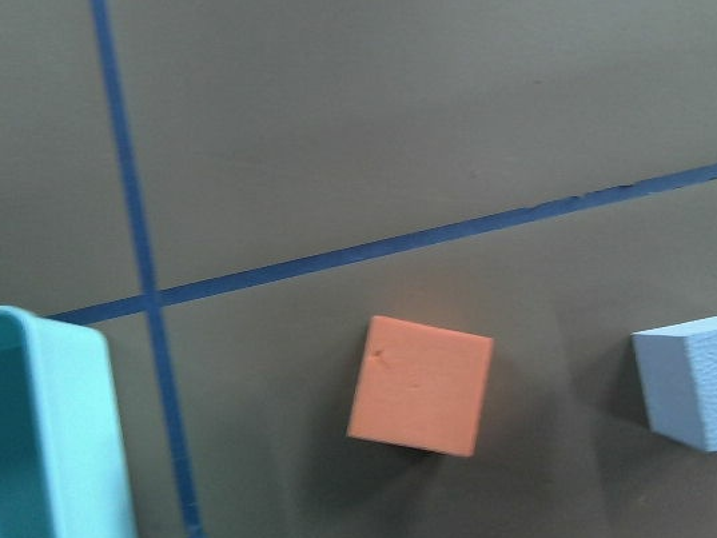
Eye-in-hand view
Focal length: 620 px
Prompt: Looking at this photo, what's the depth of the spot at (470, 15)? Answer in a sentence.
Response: The distance between the lens and the spot at (470, 15) is 15 in.

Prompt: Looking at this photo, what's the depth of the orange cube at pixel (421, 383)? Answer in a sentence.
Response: The distance between the lens and the orange cube at pixel (421, 383) is 12 in.

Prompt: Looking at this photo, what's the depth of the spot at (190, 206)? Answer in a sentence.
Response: The distance between the lens and the spot at (190, 206) is 15 in.

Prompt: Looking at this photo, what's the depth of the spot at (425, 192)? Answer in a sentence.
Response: The distance between the lens and the spot at (425, 192) is 15 in.

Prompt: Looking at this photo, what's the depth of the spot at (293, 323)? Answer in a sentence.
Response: The distance between the lens and the spot at (293, 323) is 15 in.

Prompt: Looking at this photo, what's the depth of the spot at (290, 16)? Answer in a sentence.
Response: The distance between the lens and the spot at (290, 16) is 15 in.

